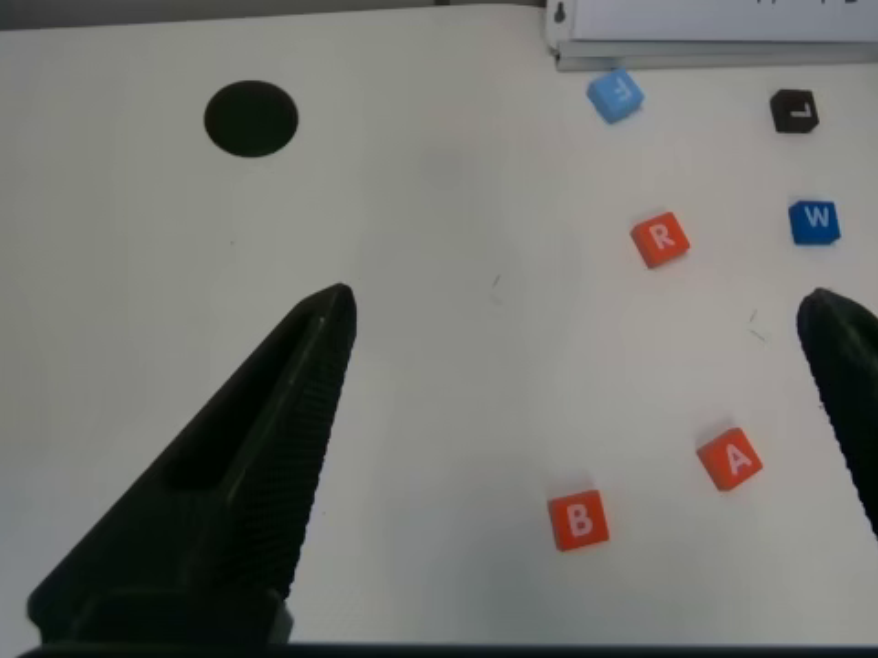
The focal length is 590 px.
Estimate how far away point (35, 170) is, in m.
0.356
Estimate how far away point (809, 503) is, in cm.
39.1
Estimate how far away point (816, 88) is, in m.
0.486
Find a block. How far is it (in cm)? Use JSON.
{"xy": [577, 510], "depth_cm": 34.8}
